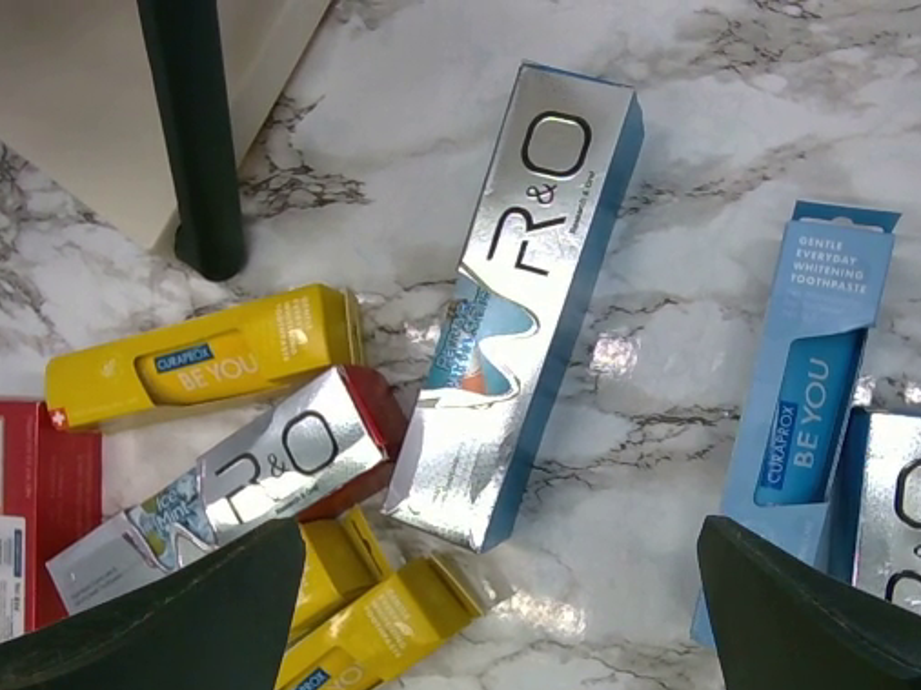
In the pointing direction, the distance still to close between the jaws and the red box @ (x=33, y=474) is 13.1 centimeters.
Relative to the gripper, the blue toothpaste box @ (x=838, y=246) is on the right.
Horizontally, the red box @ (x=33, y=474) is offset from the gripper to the left.
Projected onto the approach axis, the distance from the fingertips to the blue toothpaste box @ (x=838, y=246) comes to 13.0 centimeters.
